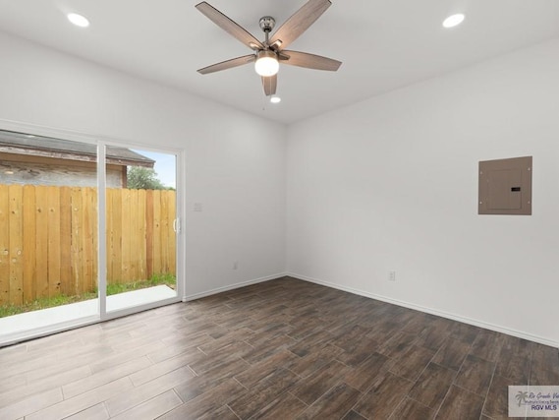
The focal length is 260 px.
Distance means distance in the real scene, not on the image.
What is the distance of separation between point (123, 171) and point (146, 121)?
27.8 inches

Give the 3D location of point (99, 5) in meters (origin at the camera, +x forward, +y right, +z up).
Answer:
(2.05, -1.45, 1.64)

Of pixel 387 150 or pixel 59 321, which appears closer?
pixel 59 321

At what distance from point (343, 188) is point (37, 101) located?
3.91 metres

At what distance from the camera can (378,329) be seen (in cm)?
294

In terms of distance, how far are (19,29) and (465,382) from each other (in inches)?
189

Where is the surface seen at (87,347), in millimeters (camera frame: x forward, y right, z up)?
(2402, -1813, -1297)

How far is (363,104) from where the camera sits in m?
4.01

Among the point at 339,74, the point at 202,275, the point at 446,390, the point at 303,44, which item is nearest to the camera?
the point at 446,390

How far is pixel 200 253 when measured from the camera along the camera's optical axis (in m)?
3.82

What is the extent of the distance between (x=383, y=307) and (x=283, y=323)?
1.43m

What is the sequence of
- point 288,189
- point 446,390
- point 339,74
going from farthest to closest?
point 288,189 → point 339,74 → point 446,390

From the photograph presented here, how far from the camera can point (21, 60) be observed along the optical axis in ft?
7.89

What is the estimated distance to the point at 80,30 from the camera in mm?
2341

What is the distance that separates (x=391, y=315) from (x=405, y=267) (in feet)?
2.22

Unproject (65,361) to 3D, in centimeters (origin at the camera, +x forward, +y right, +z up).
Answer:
(218, -184, -130)

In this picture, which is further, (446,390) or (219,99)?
(219,99)

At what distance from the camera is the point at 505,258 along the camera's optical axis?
9.47ft

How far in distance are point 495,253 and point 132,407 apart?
361 centimetres

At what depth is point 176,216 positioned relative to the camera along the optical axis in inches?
144

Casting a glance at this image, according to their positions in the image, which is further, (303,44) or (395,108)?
(395,108)

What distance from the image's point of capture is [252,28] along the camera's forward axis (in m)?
2.37

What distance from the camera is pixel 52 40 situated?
8.08 ft
